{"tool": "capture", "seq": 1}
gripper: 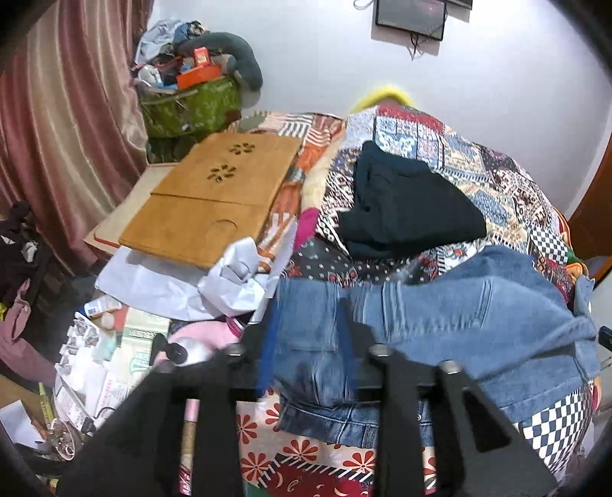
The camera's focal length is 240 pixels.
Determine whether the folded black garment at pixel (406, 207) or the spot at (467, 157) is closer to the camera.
folded black garment at pixel (406, 207)

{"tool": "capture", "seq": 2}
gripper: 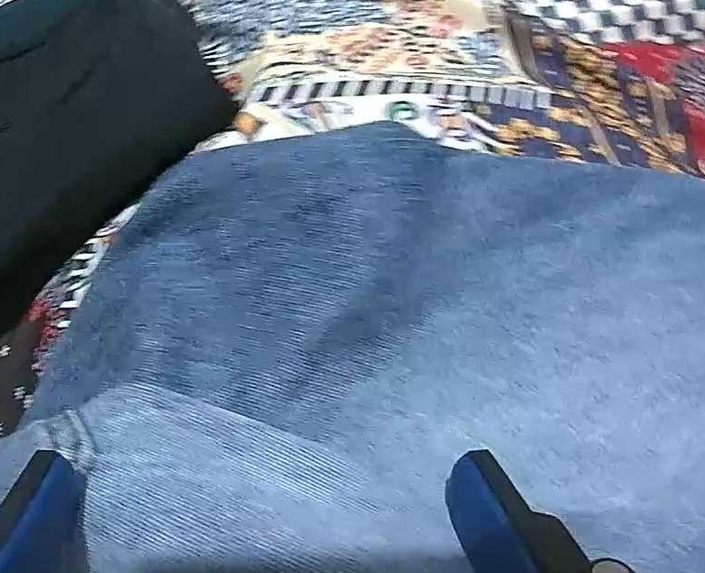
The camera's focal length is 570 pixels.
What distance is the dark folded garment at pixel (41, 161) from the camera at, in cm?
24.0

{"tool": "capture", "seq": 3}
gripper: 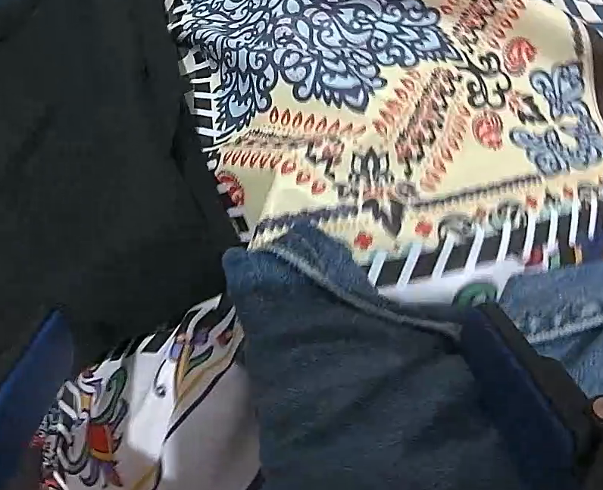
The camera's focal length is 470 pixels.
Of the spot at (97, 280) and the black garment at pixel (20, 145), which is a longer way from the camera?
black garment at pixel (20, 145)

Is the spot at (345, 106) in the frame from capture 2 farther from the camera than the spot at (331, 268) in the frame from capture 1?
No

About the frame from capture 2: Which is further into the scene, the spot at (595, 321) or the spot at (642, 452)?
spot at (595, 321)

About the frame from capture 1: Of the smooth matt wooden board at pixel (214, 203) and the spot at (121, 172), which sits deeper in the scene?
spot at (121, 172)

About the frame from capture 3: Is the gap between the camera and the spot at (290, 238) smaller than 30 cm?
Yes

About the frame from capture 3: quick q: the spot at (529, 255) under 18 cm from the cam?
Yes

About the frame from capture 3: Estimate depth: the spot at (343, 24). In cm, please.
16.0

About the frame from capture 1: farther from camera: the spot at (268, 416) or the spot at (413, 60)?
spot at (413, 60)

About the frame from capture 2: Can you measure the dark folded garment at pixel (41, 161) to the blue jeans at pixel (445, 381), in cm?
21.6

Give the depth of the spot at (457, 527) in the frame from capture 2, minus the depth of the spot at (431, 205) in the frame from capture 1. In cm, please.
-28.8

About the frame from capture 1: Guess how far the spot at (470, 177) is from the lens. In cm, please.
54.8

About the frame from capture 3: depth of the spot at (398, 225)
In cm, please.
12.7

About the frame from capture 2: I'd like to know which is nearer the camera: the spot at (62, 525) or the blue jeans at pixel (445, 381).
spot at (62, 525)

